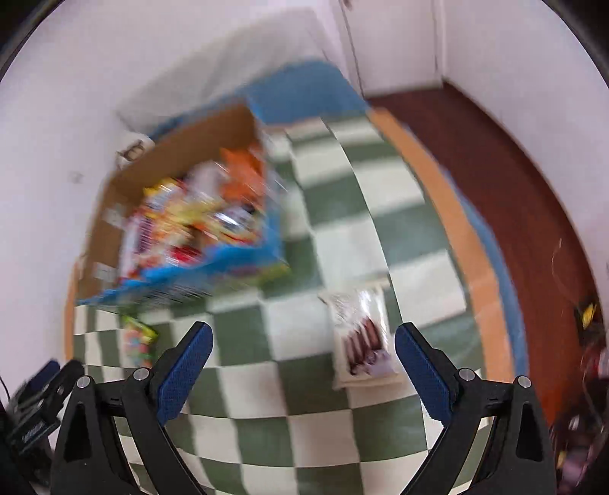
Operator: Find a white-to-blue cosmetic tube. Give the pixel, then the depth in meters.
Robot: No white-to-blue cosmetic tube in view, so I can't say.
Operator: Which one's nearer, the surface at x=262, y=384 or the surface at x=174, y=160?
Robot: That would be the surface at x=262, y=384.
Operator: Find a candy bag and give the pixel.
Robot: x=139, y=341
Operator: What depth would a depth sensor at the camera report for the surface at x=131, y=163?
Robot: Approximately 0.309 m.
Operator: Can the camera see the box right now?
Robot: Yes
